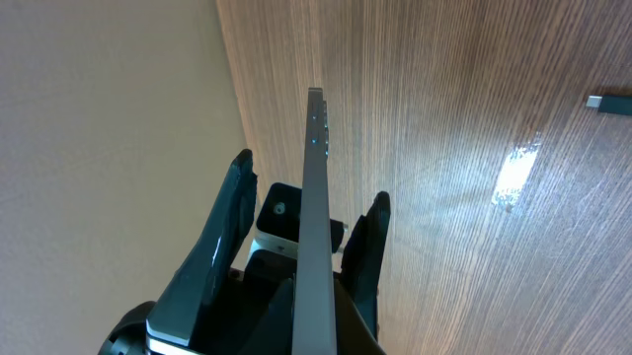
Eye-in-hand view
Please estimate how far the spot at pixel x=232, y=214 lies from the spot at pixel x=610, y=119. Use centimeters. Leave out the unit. 23.6
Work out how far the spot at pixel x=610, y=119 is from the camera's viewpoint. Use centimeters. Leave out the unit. 19.9
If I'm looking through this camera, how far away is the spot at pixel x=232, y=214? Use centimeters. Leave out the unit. 13.1
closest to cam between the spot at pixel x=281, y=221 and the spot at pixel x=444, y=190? spot at pixel x=281, y=221
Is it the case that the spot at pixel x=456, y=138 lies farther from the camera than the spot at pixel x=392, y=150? no
